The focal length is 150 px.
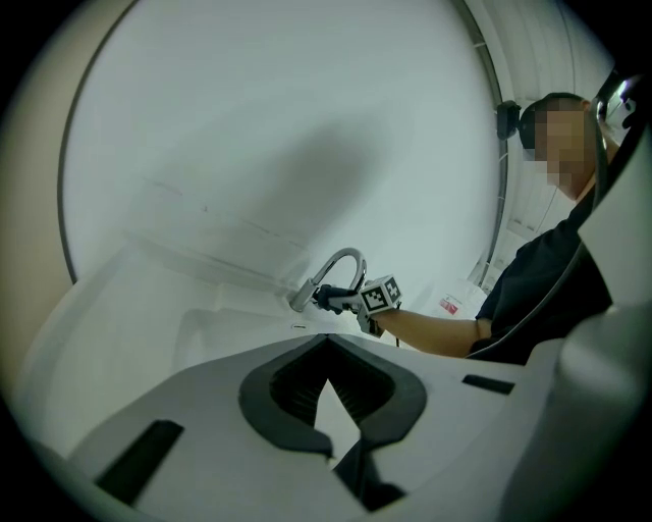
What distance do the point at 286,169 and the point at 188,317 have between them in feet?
1.283

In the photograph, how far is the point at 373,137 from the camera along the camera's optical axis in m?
0.382

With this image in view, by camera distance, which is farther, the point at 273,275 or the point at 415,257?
the point at 415,257

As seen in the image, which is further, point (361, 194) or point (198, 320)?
point (361, 194)

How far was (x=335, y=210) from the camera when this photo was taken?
1.468ft

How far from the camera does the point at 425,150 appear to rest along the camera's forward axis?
48.6cm

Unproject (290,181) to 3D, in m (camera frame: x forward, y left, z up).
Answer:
(0.355, 0.089, 0.190)

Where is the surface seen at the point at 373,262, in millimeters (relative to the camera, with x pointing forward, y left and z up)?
(641, -197, -16)

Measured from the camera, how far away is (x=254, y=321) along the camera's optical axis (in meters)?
0.345

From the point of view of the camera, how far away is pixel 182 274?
0.967 feet

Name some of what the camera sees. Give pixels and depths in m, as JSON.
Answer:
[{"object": "faucet", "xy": [303, 296], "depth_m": 0.459}]

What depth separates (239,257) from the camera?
0.381 m

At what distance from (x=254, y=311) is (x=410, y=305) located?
117.8 cm

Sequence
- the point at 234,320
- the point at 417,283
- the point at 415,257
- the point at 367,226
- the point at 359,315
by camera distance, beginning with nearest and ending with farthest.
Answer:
the point at 234,320 → the point at 359,315 → the point at 367,226 → the point at 415,257 → the point at 417,283

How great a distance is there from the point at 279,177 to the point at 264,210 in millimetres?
88

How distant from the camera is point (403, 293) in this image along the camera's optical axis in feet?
3.155

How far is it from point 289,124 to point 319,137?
0.259 ft

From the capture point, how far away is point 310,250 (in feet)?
1.549
